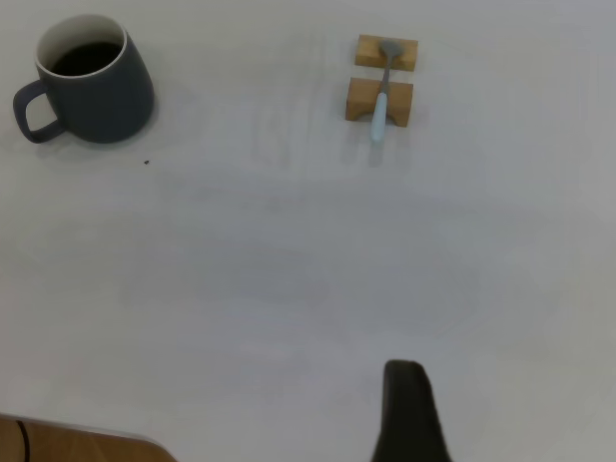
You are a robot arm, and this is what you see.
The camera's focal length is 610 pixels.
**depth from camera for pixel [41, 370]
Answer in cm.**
46.7

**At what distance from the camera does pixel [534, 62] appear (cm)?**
63.6

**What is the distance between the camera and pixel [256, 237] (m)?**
0.528

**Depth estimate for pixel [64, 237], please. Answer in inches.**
20.6

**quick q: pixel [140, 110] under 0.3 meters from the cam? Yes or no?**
No

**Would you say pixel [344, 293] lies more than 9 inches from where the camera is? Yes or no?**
Yes

